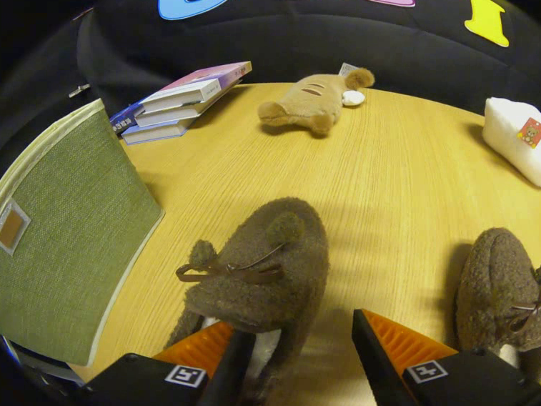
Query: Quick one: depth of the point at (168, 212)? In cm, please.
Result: 28.0 centimetres.
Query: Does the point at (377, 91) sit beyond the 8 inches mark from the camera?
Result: Yes.
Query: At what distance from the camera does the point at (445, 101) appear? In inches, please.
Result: 18.7 inches.
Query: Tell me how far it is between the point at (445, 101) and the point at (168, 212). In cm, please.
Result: 74.1 centimetres.
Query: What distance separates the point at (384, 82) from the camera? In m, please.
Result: 0.513 metres.
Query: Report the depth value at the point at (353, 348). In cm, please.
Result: 13.9 centimetres.
